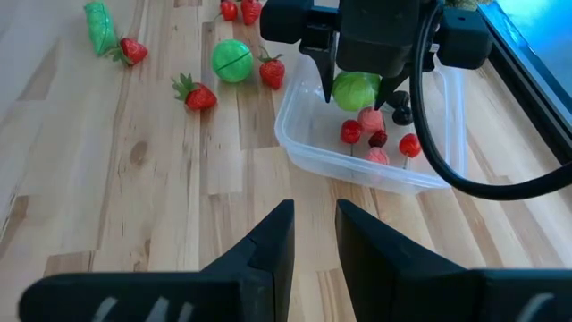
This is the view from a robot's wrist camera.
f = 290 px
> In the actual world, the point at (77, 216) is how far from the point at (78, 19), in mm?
307mm
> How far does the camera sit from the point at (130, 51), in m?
0.358m
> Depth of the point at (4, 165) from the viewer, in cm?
29.7cm
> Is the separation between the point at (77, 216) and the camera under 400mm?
yes
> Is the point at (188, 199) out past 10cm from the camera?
yes
